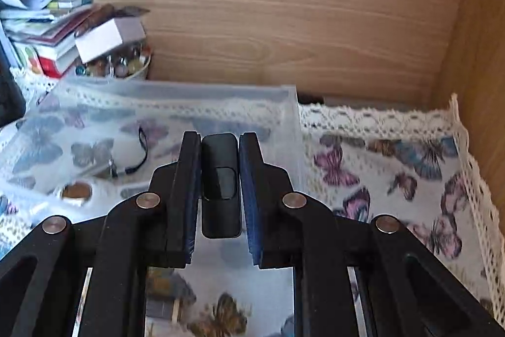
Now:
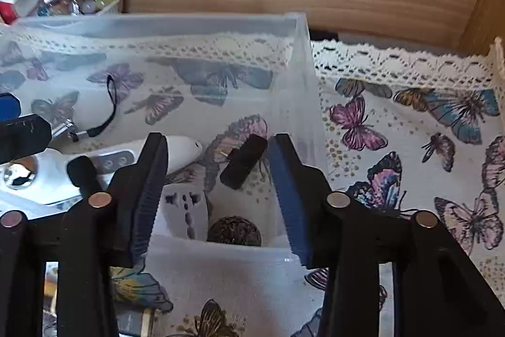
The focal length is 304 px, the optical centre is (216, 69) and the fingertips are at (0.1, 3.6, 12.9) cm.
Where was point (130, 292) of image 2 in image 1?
[162, 288]
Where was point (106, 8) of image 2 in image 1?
[136, 74]
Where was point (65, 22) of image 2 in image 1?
[100, 82]
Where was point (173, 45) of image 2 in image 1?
[191, 107]
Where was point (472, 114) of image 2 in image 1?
[434, 157]
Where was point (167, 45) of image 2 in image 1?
[186, 106]
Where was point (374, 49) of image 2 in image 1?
[350, 110]
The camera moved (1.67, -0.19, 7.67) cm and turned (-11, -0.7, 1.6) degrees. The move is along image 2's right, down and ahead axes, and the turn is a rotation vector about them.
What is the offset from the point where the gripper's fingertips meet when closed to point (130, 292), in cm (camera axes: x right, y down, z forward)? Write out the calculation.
In image 1: (162, 288)
Lens distortion: significant, but it mostly cancels in the depth
Without the rotation = (162, 288) rotated by (11, 0.7, -1.6) degrees = (176, 210)
Parallax in y = 210 - 292 = -82 px
Pixels from centre = 210 - 69 = 141 px
Depth = (focal length * move down - pixels from centre * move ahead) / parallax = (304 * (-0.19) - 141 * 7.67) / (-82) = (-57.76 - 1081.47) / (-82) = -1139.23 / (-82) = 13.9 cm
Right of the camera ≈ -5.1 cm
Down from the camera ≈ 13.2 cm
From the fingertips = (right, down, depth) - fingertips = (-5.1, 13.2, 13.9) - (0.1, 3.6, 12.9) = (-5.2, 9.6, 1.0) cm
If I closed now, would that point be between the fingertips? no
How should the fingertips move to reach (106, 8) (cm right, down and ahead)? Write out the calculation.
In image 1: (136, 74)
Lens distortion: too large to triangulate
Depth ≈ 29.8 cm
Right of the camera ≈ -11.4 cm
Down from the camera ≈ -6.3 cm
From the fingertips = (right, down, depth) - fingertips = (-11.4, -6.3, 29.8) - (0.1, 3.6, 12.9) = (-11.5, -9.9, 16.9) cm
If I closed now, would that point be between the fingertips? no
